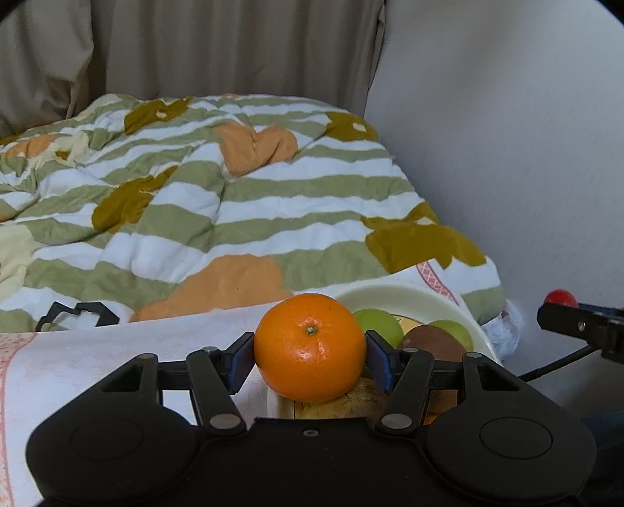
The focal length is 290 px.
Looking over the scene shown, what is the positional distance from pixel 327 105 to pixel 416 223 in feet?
2.378

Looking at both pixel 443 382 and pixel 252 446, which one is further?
pixel 443 382

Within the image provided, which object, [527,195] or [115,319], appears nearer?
[115,319]

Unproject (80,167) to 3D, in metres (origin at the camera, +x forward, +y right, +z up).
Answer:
(0.550, -0.611, 0.278)

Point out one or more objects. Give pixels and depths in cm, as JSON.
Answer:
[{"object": "brown fruit", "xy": [431, 339], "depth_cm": 15.9}, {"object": "beige curtain", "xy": [218, 47], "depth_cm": 81.9}, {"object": "white cloth", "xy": [78, 363], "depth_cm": 17.5}, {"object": "rumpled striped quilt", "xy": [234, 187], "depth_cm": 60.7}]

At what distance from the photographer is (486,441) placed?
4.7 centimetres

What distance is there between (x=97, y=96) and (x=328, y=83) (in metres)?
0.984

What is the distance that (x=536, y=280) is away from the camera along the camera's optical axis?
53.8cm

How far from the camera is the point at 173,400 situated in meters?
0.178

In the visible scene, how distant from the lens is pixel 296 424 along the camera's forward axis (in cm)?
6.2

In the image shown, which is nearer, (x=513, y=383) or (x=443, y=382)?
(x=513, y=383)

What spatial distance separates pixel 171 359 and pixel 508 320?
71.8 cm

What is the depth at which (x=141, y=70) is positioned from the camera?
782mm

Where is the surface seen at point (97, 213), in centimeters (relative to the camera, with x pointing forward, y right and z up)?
(46.5, -43.2, 11.8)

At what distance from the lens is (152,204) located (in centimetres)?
46.2

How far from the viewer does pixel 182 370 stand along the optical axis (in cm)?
9.6

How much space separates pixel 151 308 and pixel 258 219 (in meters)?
0.272

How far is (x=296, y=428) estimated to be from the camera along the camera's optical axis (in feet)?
0.199
